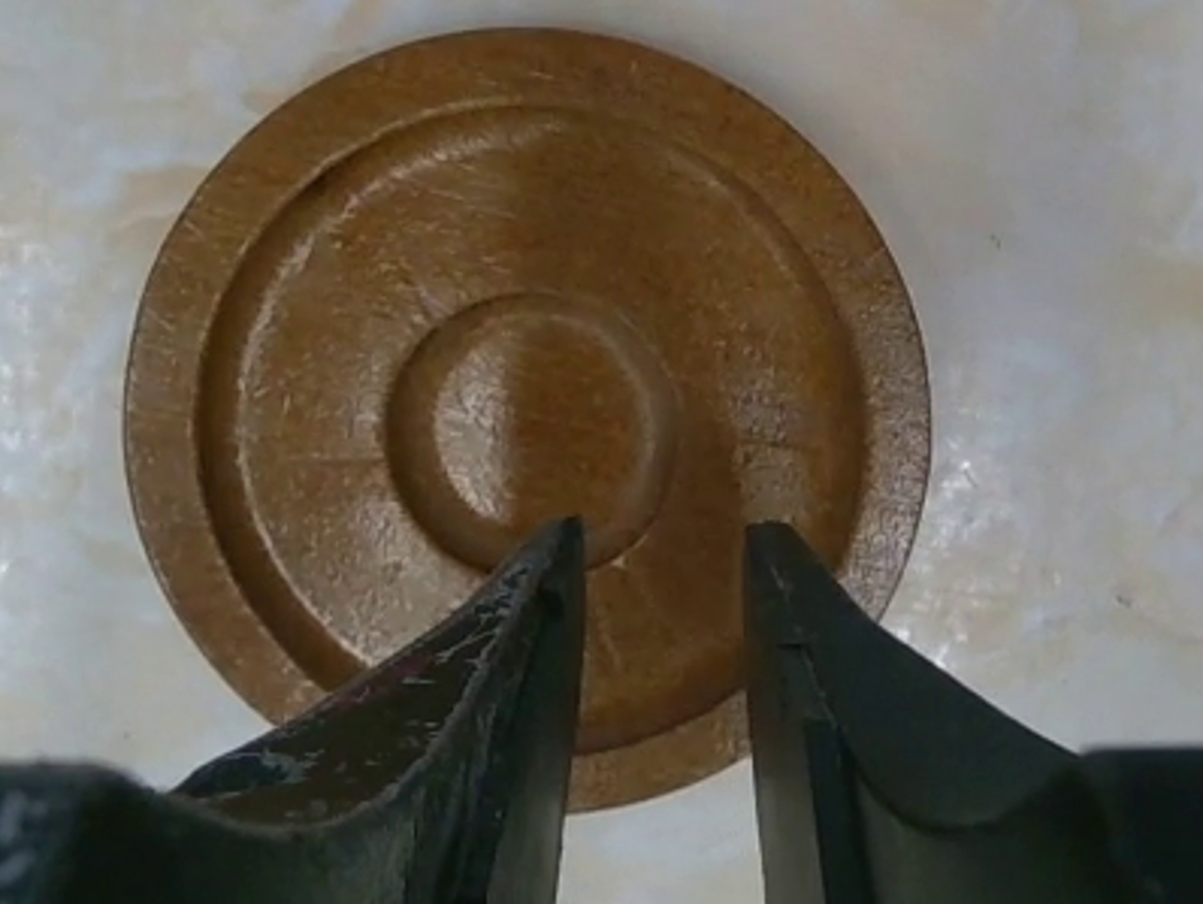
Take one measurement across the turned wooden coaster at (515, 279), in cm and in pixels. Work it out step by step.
Actual size ≈ 10.8 cm
Edge pixels: (145, 291), (917, 515)
Size in pixels = √((917 − 145)² + (515 − 291)²) = 804 px
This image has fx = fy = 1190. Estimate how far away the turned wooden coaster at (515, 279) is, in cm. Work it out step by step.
Distance = focal length × actual size ÷ size in pixels = 1190 × 10.8 ÷ 804 = 16.0 cm
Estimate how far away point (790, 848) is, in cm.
9.1
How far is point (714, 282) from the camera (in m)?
0.16
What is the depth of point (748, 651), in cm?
13.2
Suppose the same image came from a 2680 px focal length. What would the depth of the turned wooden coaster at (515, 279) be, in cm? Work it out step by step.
Distance = focal length × actual size ÷ size in pixels = 2680 × 10.8 ÷ 804 = 36.0 cm
